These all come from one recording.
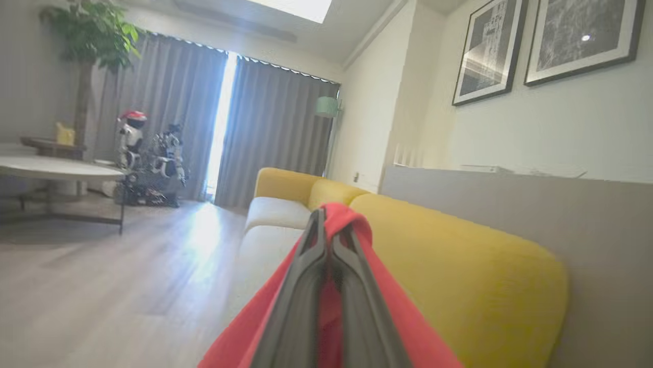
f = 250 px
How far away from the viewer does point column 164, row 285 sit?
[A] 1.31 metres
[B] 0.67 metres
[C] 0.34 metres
A

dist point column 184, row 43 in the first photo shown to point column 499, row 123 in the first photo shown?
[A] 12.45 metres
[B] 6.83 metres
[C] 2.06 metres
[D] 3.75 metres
D

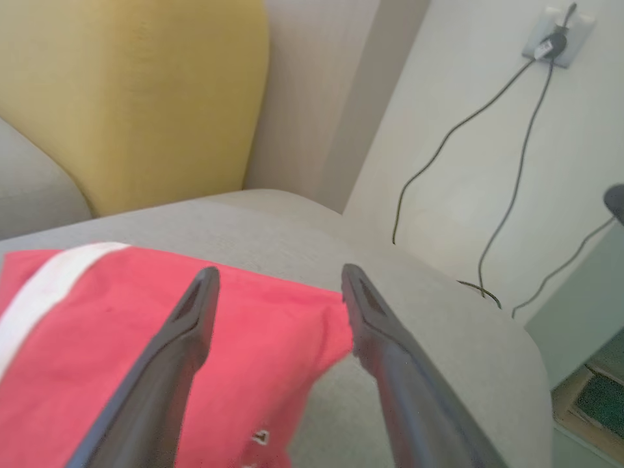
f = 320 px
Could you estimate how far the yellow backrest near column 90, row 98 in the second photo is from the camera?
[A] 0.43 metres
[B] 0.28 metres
A

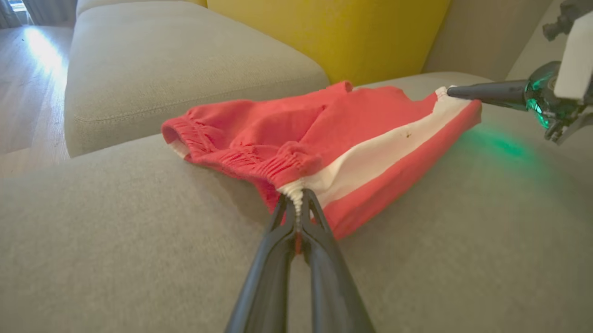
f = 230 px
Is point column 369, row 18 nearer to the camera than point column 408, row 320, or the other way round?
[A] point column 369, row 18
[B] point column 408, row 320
B

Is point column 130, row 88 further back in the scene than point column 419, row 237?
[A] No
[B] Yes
B

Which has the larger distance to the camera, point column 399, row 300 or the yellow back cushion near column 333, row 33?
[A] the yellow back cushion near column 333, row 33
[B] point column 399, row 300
A

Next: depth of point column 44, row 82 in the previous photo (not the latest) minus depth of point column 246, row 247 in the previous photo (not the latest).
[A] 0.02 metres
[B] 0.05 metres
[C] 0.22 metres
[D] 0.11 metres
D

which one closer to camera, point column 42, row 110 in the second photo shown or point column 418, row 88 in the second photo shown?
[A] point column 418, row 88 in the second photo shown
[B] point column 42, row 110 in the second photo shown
B

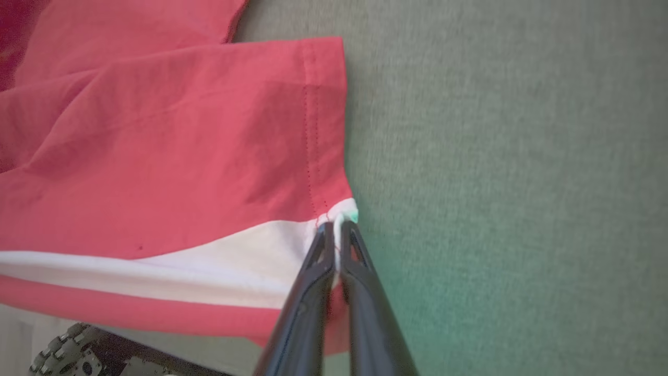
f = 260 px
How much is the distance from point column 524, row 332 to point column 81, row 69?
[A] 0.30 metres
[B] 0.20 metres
A

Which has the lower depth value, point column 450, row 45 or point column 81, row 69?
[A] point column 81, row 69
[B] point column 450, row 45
B

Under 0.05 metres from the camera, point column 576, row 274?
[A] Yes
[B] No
B

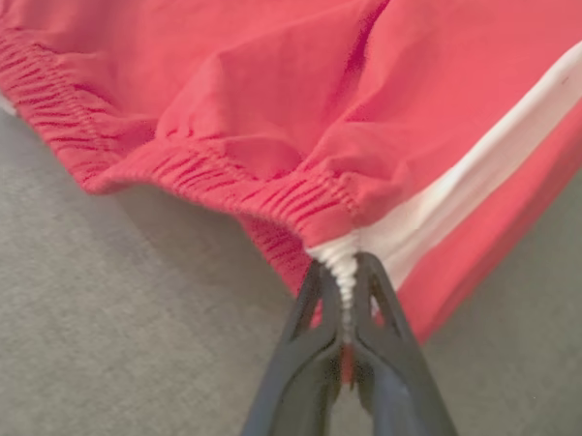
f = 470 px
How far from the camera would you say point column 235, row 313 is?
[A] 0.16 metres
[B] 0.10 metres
A

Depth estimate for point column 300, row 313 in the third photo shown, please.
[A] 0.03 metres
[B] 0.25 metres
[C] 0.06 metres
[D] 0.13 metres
D

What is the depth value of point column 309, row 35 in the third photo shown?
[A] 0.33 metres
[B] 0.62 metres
B

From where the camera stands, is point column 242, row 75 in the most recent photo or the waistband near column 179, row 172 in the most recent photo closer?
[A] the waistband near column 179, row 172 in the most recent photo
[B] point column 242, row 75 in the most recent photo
A

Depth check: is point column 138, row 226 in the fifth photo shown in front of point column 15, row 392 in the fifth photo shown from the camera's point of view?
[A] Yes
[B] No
B

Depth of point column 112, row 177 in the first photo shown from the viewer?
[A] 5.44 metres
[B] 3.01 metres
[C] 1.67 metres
C

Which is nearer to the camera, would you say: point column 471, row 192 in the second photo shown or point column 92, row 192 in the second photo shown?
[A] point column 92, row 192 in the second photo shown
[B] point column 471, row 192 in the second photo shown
A

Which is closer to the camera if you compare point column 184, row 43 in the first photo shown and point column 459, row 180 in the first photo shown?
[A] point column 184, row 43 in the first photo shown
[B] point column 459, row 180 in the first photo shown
B

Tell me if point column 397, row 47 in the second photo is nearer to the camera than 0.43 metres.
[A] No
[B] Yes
A

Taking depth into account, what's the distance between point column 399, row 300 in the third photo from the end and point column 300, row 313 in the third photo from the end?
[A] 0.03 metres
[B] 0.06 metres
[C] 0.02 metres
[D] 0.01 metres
B

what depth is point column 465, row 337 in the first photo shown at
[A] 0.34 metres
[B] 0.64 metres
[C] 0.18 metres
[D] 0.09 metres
B

